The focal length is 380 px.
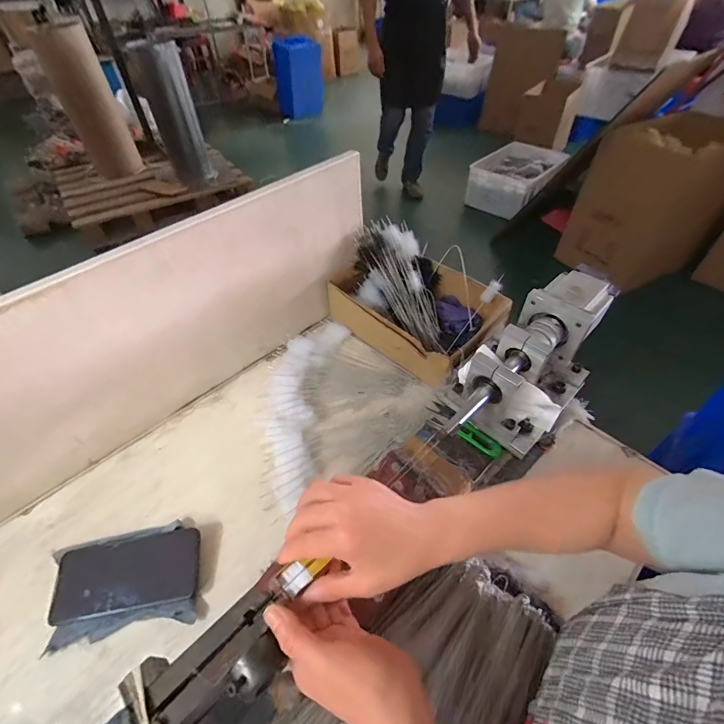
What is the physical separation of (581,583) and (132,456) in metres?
0.634

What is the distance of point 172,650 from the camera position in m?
0.414

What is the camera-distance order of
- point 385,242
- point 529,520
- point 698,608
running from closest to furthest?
point 698,608 → point 529,520 → point 385,242

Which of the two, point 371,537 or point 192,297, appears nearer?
point 371,537

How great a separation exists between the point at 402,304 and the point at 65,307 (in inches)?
18.75

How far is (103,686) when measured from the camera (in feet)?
1.288

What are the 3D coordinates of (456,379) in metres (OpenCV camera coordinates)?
(0.133, 0.025, 0.531)

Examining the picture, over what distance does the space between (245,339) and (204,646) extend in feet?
1.423

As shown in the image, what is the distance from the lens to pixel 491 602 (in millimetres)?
399

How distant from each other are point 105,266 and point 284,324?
30.1cm

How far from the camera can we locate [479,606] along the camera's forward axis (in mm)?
401

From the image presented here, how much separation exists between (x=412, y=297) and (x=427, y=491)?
352mm

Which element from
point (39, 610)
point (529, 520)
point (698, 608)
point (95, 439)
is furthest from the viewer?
point (95, 439)

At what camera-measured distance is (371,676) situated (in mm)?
258

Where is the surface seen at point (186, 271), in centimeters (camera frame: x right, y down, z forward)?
(-24.3, -12.5, 52.0)

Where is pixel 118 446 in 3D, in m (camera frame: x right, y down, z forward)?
(-0.372, 0.129, 0.572)

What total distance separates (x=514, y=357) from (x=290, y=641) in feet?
1.291

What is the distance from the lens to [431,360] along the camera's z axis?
1.929 feet

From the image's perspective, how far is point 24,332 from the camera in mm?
416

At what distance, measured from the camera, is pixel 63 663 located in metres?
0.405

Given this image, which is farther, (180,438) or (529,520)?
(180,438)

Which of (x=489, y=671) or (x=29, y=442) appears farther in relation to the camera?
(x=29, y=442)

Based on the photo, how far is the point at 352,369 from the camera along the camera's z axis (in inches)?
26.34
